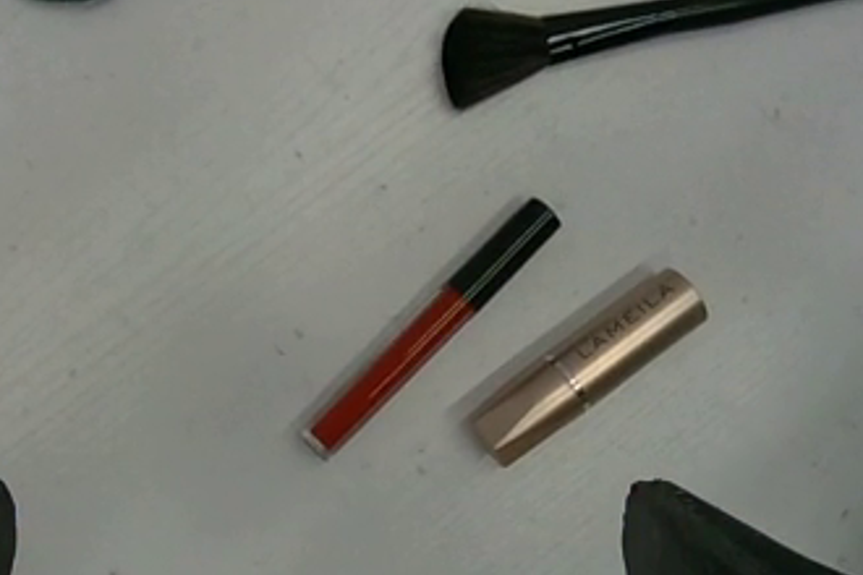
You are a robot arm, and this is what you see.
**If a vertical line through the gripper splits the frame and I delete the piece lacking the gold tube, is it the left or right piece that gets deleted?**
left

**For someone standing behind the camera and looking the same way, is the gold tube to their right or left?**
right

